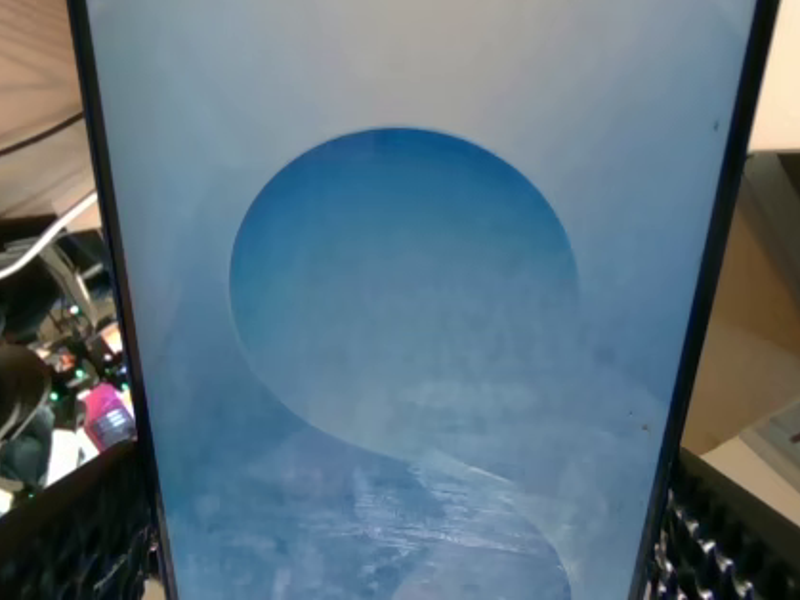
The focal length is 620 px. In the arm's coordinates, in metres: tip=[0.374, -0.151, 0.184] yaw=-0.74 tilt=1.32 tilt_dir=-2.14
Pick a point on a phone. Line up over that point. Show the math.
Phone: at (422, 102)
Where the gripper would land: (401, 476)
Offset right in the image ≈ 0.031 m
Offset up in the image ≈ 0.021 m
Image right, in the arm's axes = (cos(yaw), sin(yaw)) = (cos(-0.74), sin(-0.74)) = (0.738, -0.674)
Image up, in the arm's axes = (-sin(yaw), cos(yaw)) = (0.674, 0.738)
Move = offset right × image right + offset up × image up = 0.031 × (0.738, -0.674) + 0.021 × (0.674, 0.738) = (0.037, -0.005) m
Target = tip + move = (0.374, -0.151) + (0.037, -0.005) = (0.411, -0.156) m
Length of the move = √(0.037² + (-0.005)²) = 0.037 m
Lined up before the move (within 0.02 m)? 0.037 ≥ 0.02, so no
